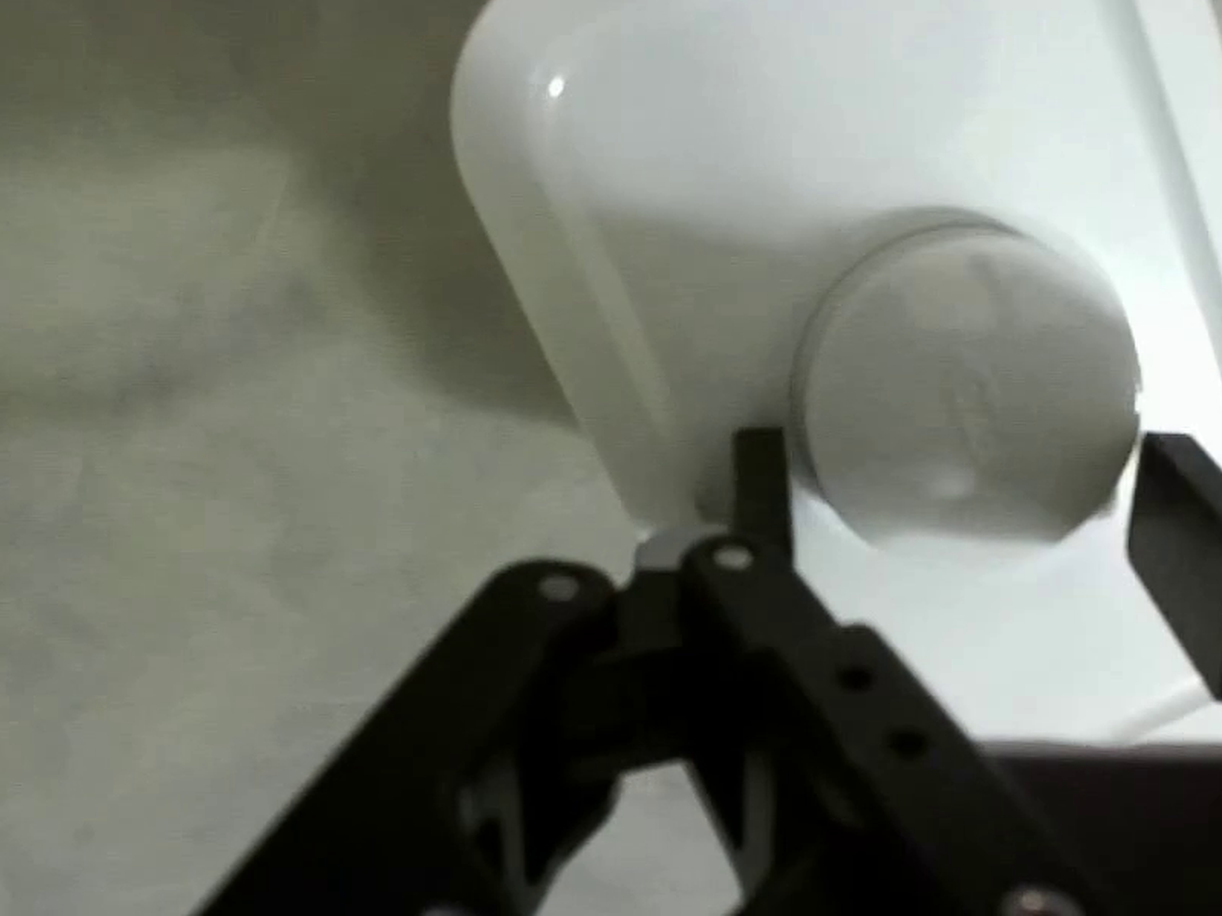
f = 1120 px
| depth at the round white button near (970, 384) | 159 millimeters. |
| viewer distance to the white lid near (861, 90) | 157 millimeters. |
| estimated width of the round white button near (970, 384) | 49 millimeters. |
